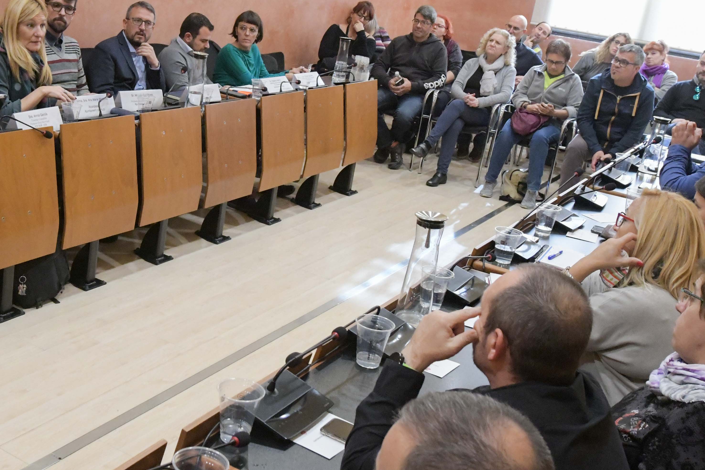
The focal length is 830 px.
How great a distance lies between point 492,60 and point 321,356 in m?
5.12

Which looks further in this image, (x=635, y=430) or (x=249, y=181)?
(x=249, y=181)

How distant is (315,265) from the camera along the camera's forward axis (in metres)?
4.52

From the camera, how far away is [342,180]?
5.96 m

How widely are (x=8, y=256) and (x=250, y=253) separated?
1537 mm

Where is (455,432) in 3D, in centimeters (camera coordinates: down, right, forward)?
(25, 13, 109)

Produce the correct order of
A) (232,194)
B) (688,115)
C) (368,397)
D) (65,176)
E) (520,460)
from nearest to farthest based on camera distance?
(520,460), (368,397), (65,176), (232,194), (688,115)

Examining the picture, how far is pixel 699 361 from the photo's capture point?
6.26ft

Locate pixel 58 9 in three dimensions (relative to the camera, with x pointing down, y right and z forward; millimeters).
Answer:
(-1154, -1502, 4088)

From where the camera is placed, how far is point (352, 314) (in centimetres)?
396

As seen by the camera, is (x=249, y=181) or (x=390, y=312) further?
(x=249, y=181)

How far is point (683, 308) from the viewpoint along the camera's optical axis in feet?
6.59

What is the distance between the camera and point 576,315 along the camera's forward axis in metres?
1.55

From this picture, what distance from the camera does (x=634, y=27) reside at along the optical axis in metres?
8.98

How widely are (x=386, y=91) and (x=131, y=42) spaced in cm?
268

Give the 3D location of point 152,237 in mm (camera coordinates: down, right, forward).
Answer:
(15, -1033, 4195)

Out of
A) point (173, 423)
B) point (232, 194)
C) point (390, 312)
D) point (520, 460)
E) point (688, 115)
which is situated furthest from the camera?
point (688, 115)

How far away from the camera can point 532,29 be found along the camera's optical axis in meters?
9.11

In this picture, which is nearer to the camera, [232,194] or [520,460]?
[520,460]

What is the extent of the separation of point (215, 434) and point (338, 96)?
3.97m

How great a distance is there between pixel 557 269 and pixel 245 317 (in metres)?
2.29

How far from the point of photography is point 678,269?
2399 millimetres

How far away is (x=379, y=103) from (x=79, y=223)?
3.68m
